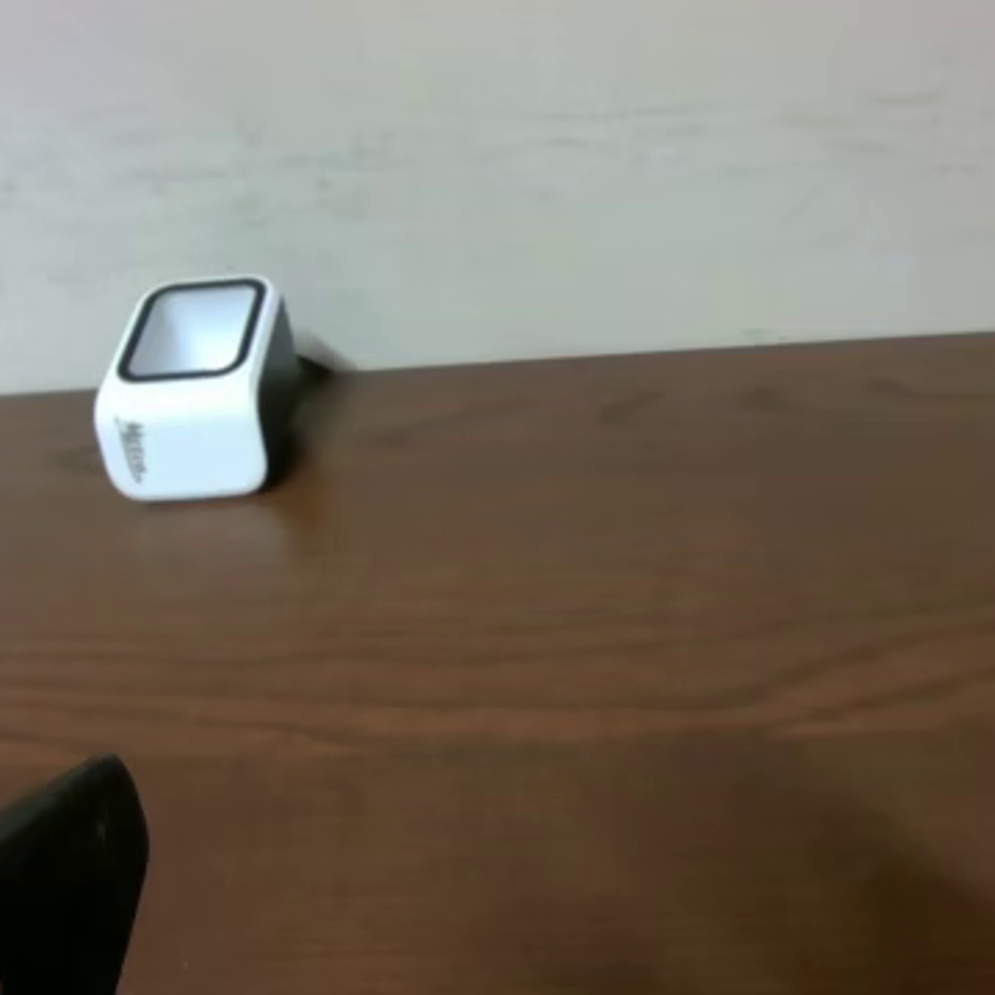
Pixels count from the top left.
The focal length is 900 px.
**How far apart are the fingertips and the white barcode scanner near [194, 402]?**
0.419 m

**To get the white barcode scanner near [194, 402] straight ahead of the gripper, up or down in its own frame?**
down

